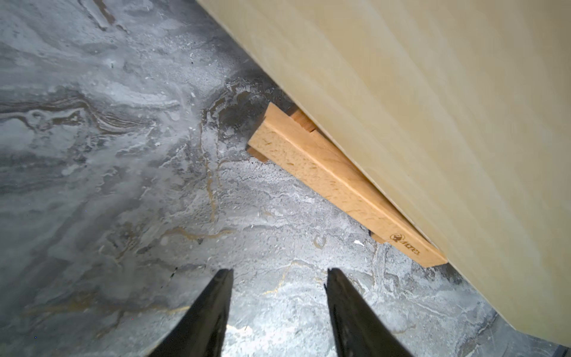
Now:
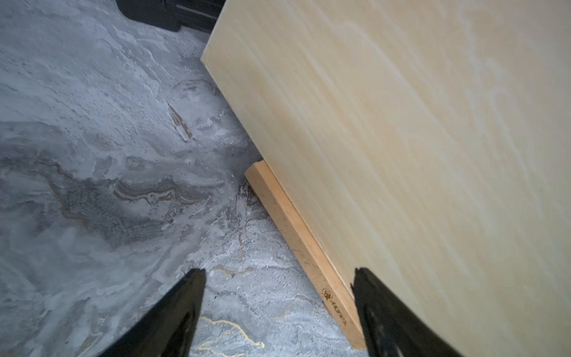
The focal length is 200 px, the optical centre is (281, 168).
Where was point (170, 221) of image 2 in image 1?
[81, 161]
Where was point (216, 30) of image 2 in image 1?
out of view
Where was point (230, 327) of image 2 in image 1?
hidden
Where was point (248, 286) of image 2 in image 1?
[225, 254]
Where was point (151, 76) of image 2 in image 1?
out of view
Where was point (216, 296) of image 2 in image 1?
[174, 274]
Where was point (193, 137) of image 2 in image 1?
[117, 24]
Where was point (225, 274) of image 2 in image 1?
[187, 241]
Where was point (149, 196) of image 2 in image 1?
[30, 116]
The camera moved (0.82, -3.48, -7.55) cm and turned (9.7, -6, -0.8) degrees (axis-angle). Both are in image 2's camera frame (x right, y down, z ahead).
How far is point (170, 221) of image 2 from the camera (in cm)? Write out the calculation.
In image 1: (81, 161)
Lens distortion: small
With the camera's turn undone = (81, 161) rotated by (-9.7, 6, 0.8) degrees = (118, 192)
Shift in x = 118 - 170 = -52 px
Pixels from centre = 118 - 281 = -163 px
Depth = (focal length * move right - pixels from centre * move ahead) / shift = (200 * 0.82 - (-163) * (-7.55)) / (-52) = (164 - 1230.65) / (-52) = -1066.65 / (-52) = 20.5 cm
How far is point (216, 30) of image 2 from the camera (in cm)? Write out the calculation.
In image 1: out of view, so can't triangulate
Depth by eye ~ 19.7 cm
